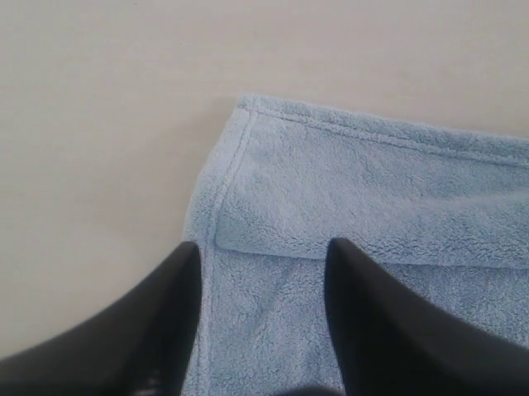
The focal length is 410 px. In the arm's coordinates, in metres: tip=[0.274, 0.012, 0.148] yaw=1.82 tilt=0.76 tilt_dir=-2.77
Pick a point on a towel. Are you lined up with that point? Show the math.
Towel: pixel (348, 190)
Where the gripper would land, going straight down: (294, 322)
Offset right in the image ~ 0.043 m
Offset up in the image ~ 0.090 m
Image right, in the arm's axes = (cos(yaw), sin(yaw)) = (cos(1.82), sin(1.82)) = (-0.247, 0.969)
Image up, in the arm's axes = (-sin(yaw), cos(yaw)) = (-0.969, -0.247)
Move = offset right * image right + offset up * image up = 0.043 * (-0.247, 0.969) + 0.090 * (-0.969, -0.247) = (-0.098, 0.019) m
Target = tip + move = (0.274, 0.012) + (-0.098, 0.019) = (0.176, 0.031) m
Distance to move = sqrt((-0.098)**2 + 0.019**2) = 0.100 m
Lined up (within 0.02 m)? 0.100 >= 0.02, so no
